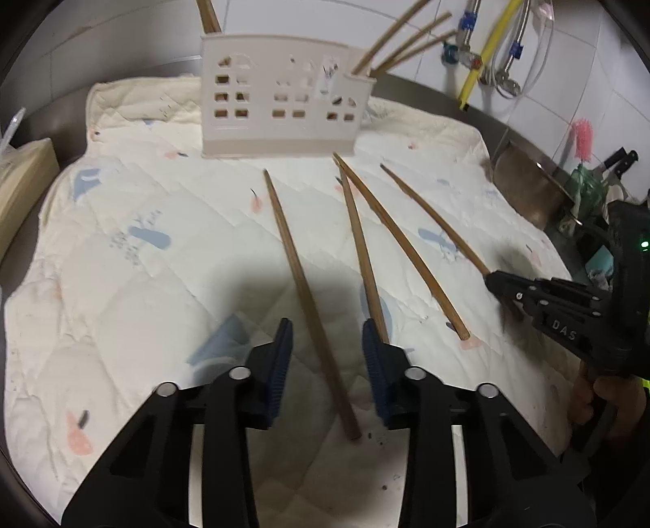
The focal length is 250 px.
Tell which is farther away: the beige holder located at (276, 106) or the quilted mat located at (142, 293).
The beige holder, it's more distant.

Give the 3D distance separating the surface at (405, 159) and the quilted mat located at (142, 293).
It's about 0.363 m.

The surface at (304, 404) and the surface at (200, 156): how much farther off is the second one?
Approximately 0.127 m.

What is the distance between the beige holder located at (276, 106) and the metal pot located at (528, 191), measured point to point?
Just about 0.398 m.

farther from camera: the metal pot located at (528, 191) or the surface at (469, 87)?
The farther one is the surface at (469, 87).

